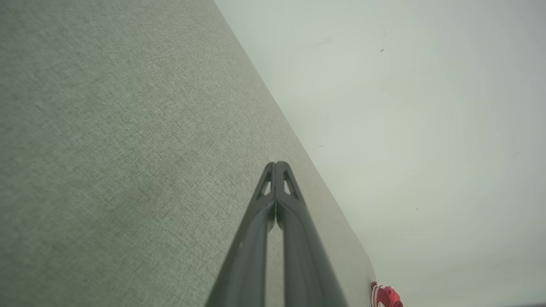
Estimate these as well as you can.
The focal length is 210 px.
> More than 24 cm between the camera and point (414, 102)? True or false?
True
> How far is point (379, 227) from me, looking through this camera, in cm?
82.4
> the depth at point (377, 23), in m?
0.478
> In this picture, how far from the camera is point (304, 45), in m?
0.534
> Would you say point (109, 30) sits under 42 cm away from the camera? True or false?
True
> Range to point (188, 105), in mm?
217
